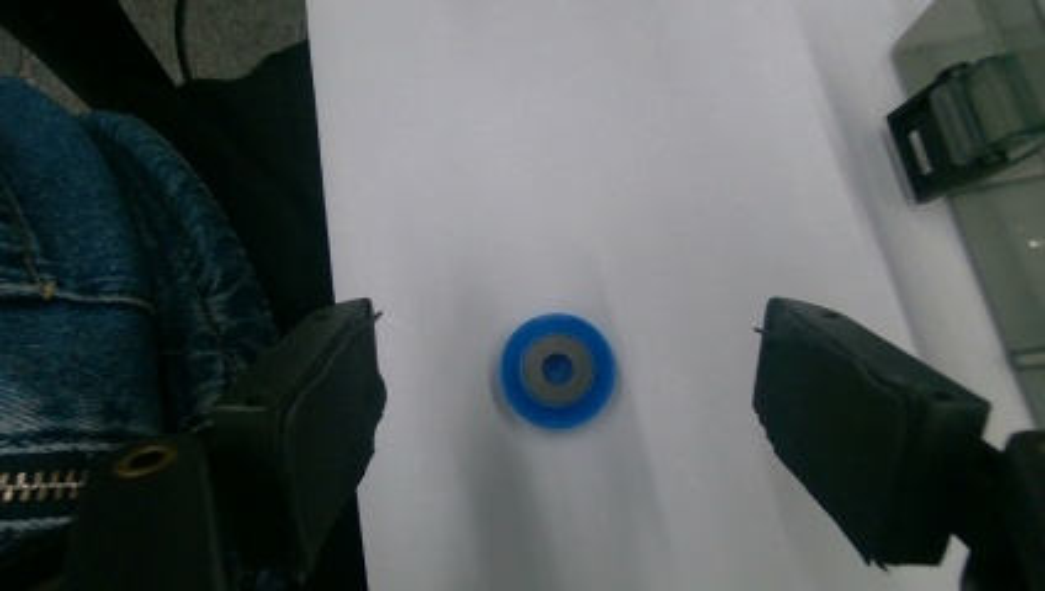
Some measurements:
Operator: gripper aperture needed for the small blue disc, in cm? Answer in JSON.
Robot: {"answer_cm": 2.9}
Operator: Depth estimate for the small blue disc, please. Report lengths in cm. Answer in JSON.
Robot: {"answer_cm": 14.0}
